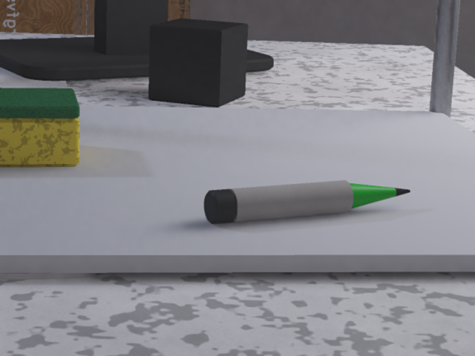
[INFO] the marker @ [292, 200]/the block @ [197, 61] closer to camera: the marker
[INFO] point [278, 240] depth from viewpoint: 47.8 cm
[INFO] the marker @ [292, 200] / the block @ [197, 61] distance: 32.4 cm
[INFO] Distance (point [180, 14], point [369, 21]): 117.9 cm
[INFO] further back: point [334, 293] or point [180, 14]: point [180, 14]
[INFO] depth margin point [369, 21] over point [272, 269]: 388.7 cm
[INFO] point [255, 58] depth estimate: 97.3 cm
[INFO] distance camera to point [96, 121]: 70.4 cm
